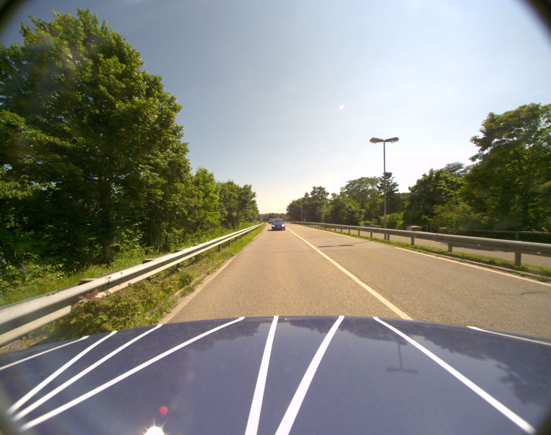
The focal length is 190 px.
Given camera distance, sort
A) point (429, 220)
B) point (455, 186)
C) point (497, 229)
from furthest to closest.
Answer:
point (455, 186) > point (429, 220) > point (497, 229)

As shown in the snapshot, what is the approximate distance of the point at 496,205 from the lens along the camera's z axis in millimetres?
12195

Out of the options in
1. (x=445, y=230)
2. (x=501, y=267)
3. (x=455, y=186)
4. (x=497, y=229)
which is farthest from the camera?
(x=455, y=186)

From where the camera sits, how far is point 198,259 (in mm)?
6649

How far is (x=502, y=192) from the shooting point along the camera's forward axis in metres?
11.6

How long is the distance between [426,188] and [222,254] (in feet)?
73.0

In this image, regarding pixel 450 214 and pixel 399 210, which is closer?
pixel 450 214

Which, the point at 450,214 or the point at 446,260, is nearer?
the point at 446,260

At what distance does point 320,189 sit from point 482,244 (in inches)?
1904

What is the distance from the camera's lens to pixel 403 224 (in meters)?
25.8

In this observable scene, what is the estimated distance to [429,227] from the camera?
58.7 ft

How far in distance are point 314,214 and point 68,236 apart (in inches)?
2012

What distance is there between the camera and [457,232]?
13.2 metres

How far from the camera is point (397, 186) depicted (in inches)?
3078

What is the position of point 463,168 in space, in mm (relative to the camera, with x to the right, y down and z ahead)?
(59336, -16221, 61323)

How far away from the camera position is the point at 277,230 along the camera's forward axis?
2576cm

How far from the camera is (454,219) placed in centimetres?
1450

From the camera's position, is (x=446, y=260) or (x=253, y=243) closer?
(x=446, y=260)

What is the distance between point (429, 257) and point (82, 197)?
43.7ft

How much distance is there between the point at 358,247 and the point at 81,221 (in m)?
12.7

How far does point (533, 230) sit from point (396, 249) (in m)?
6.40

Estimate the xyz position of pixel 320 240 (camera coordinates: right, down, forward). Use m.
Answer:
(3.34, 1.62, 14.79)

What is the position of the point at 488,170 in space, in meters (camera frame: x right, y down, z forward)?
(13.08, -3.06, 11.93)
